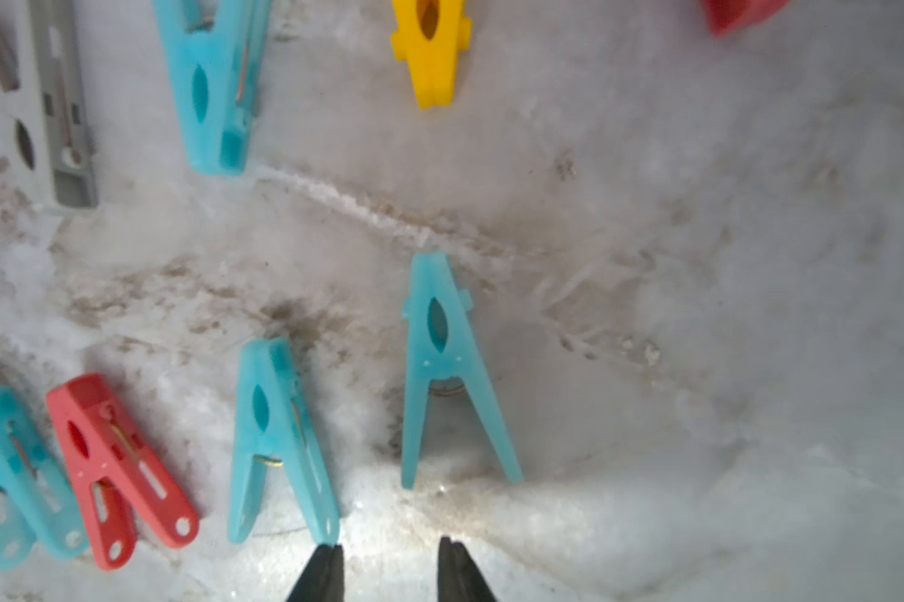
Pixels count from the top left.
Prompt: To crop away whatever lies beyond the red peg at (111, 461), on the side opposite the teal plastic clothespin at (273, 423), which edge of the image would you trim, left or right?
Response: left

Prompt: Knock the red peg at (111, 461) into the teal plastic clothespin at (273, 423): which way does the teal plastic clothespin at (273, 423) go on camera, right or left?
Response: right

